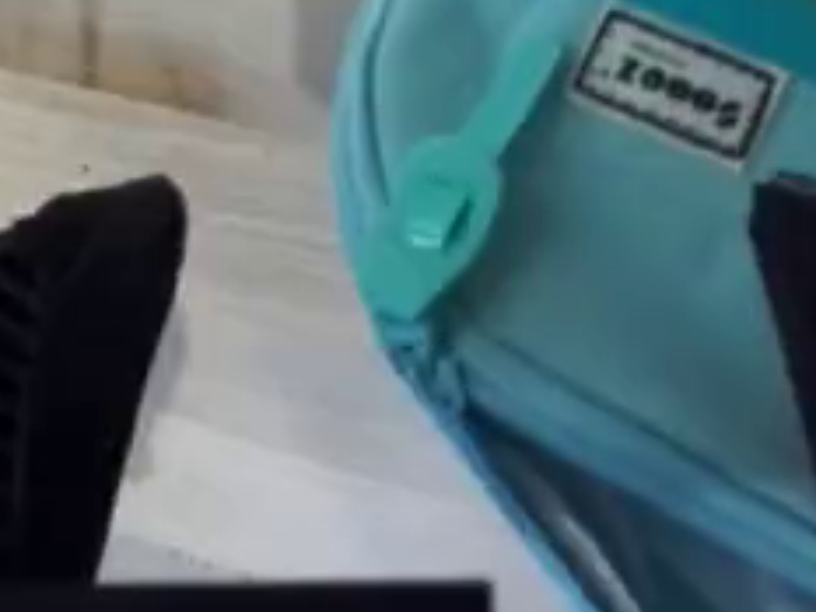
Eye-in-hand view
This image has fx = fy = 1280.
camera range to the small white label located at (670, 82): 21.1cm
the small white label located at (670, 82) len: 3.1cm
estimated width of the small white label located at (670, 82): 1.7cm
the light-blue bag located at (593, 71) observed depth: 21.1cm
